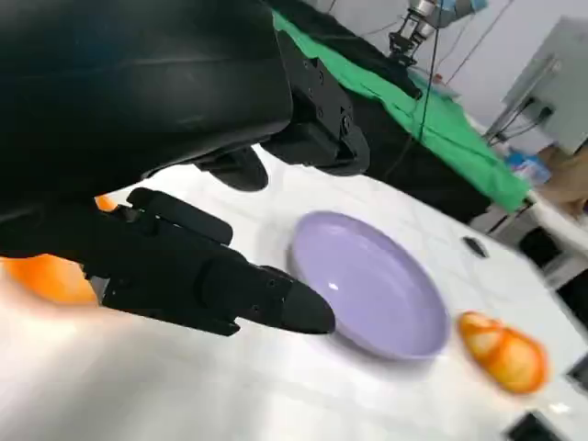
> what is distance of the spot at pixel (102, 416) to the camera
It's 19.6 centimeters away.
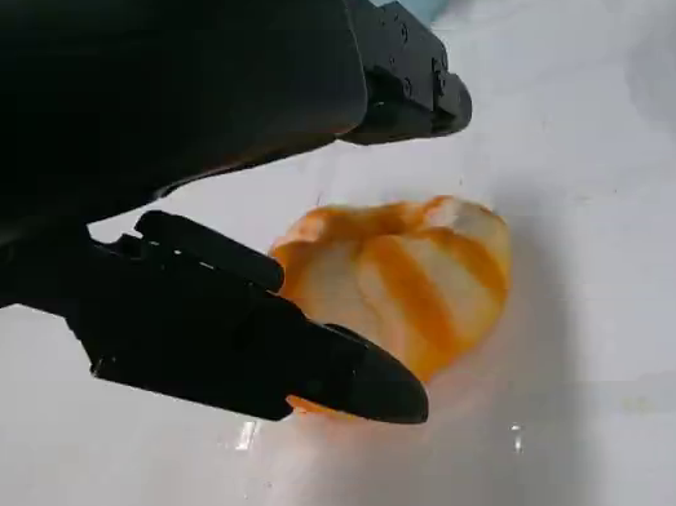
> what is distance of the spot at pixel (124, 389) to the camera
It's 27.5 centimeters away.
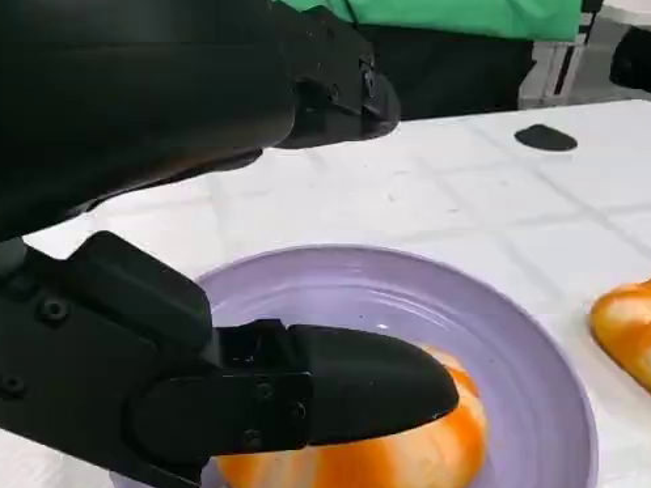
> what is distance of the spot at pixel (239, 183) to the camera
It's 43.2 centimeters away.
